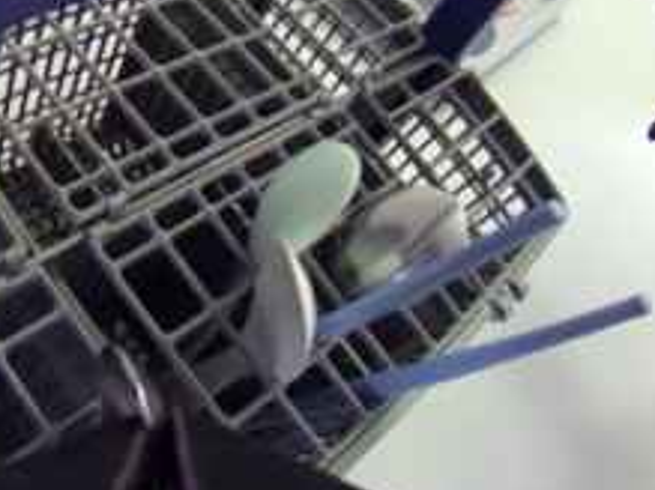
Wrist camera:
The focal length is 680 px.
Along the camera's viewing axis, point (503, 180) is 8.6 inches out.
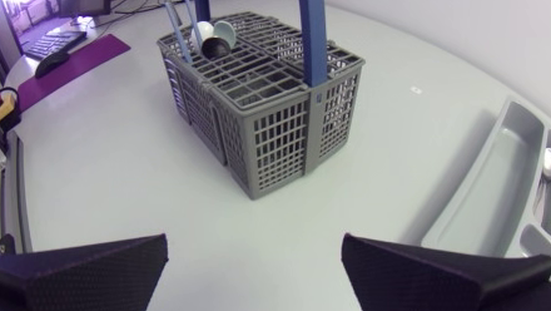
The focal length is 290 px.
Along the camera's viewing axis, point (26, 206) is 11.4 inches out.
